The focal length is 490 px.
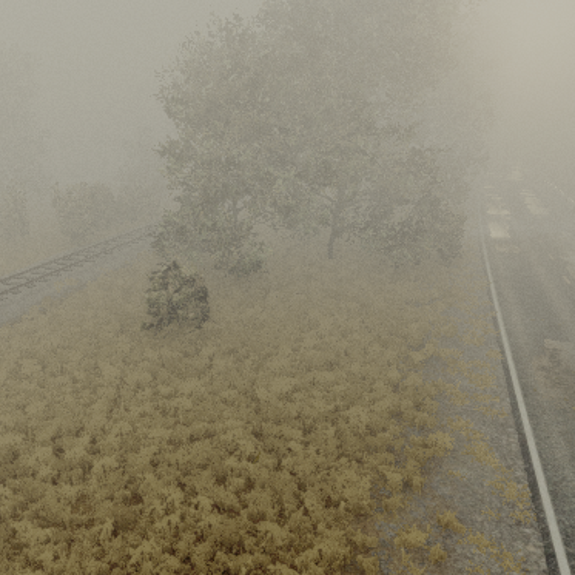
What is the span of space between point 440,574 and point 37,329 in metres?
17.3

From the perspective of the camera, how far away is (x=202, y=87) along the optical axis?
23.6 meters

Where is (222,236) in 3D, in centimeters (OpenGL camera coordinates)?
(-315, 231, -2331)

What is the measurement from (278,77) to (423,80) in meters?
8.10

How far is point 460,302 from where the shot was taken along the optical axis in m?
24.9

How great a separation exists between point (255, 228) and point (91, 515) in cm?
3166

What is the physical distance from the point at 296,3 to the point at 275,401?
19.1m

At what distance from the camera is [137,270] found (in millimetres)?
27747

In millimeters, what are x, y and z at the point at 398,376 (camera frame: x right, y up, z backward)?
(3604, -3056, -16843)

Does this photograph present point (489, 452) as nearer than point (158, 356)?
Yes

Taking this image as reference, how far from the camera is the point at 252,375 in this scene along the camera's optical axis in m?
16.7

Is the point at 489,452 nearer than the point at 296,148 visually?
Yes

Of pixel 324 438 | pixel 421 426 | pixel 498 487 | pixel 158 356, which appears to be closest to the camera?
pixel 498 487

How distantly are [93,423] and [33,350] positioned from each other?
21.0ft

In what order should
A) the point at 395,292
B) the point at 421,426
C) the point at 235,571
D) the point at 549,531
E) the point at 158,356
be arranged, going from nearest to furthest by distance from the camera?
the point at 235,571, the point at 549,531, the point at 421,426, the point at 158,356, the point at 395,292

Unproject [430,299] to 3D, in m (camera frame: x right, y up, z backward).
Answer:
(6.89, -0.75, -25.51)

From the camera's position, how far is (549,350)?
19557mm

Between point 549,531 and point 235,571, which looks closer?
point 235,571

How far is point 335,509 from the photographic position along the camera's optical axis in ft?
36.0

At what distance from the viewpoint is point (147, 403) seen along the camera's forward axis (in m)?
14.3

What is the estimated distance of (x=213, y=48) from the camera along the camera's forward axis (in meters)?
24.6

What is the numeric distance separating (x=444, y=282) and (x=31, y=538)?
23.2 meters

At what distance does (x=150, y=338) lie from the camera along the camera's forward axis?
63.3ft
